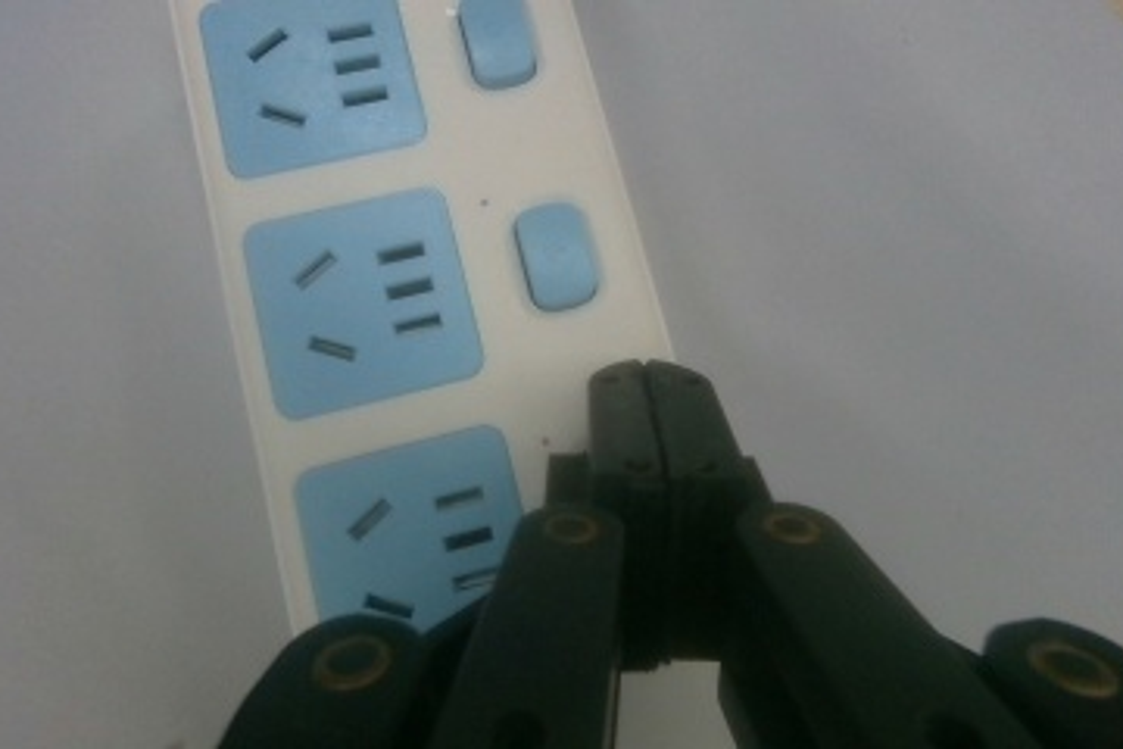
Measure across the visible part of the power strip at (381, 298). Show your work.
Actual span: about 7.0 cm
Endpoints: (234, 328), (640, 246)
Apparent span = sqrt((640 - 234)^2 + (328 - 246)^2) = 414 px
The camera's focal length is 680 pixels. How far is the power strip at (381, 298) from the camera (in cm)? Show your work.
Depth = focal length * actual span / apparent span = 680 * 7.0 / 414 = 11.5 cm
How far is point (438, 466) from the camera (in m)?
0.11
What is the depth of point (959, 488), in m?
0.15
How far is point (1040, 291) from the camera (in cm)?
15.6
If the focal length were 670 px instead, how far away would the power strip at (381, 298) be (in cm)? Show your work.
Depth = focal length * actual span / apparent span = 670 * 7.0 / 414 = 11.3 cm
